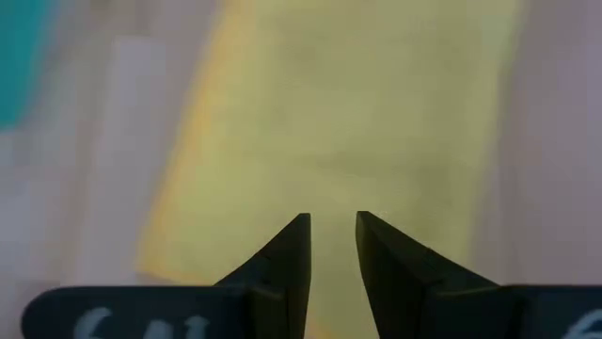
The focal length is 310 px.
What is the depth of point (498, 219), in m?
0.128
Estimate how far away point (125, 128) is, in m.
0.171
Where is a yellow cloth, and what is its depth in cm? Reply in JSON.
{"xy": [340, 121], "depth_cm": 14.8}
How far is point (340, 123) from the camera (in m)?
0.147
